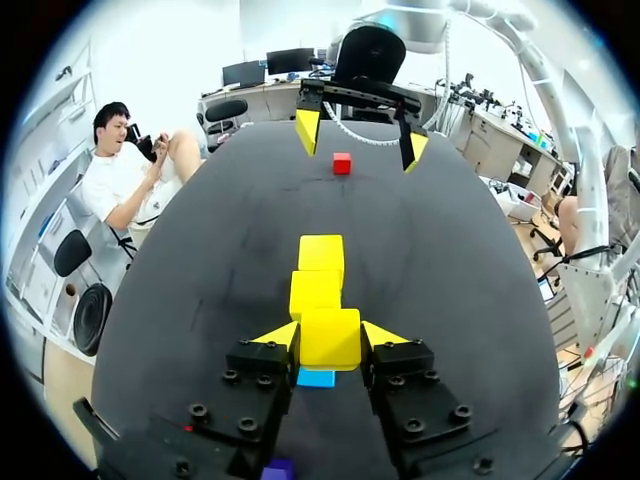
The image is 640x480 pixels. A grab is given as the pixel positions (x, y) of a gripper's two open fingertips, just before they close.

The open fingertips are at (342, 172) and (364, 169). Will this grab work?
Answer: No

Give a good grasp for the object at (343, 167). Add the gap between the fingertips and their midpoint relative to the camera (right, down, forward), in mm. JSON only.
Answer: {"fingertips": [[328, 167], [355, 168]], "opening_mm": 51, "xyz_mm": [22, -143, 375]}

